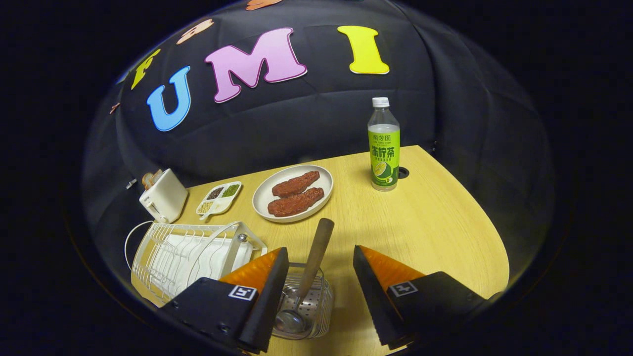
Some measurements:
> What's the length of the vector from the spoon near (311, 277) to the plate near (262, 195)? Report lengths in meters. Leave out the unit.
0.334
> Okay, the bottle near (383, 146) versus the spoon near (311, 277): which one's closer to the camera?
spoon
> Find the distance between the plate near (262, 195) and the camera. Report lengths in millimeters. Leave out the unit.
415
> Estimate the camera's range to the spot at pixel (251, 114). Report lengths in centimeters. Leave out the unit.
49.5
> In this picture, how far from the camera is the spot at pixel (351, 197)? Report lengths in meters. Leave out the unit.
0.338
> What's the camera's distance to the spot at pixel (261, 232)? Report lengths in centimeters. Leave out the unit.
31.5
